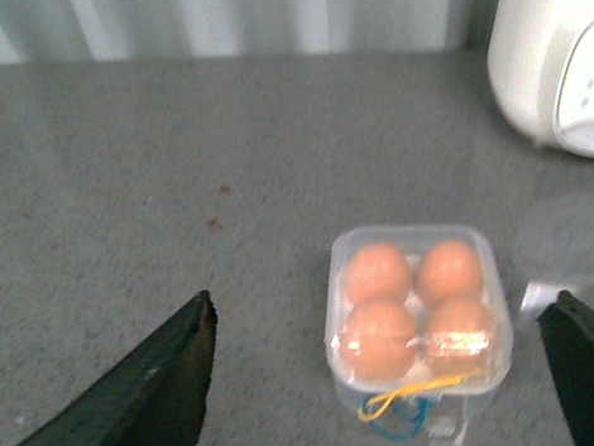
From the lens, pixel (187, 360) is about 0.085 meters away.
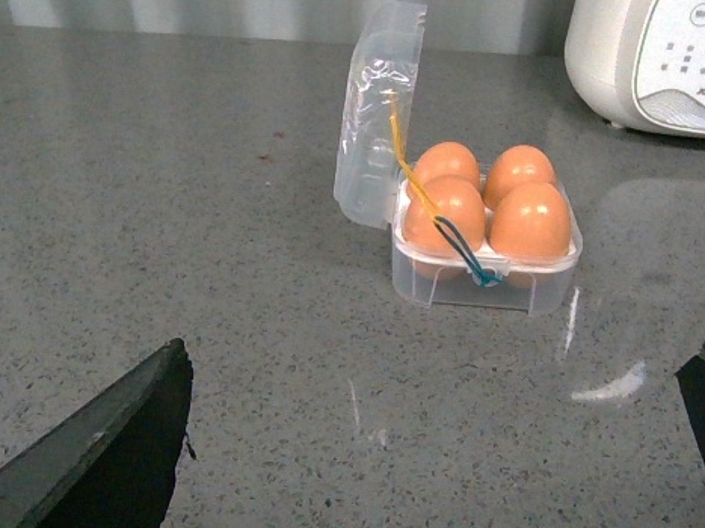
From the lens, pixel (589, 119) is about 0.551 meters away.
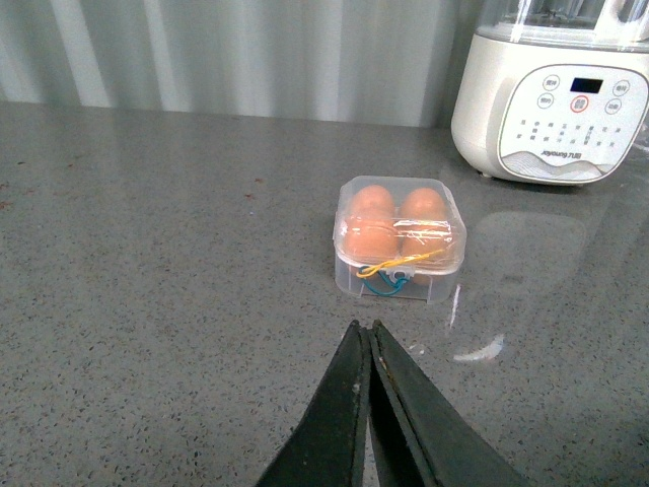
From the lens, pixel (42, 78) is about 0.743 meters away.
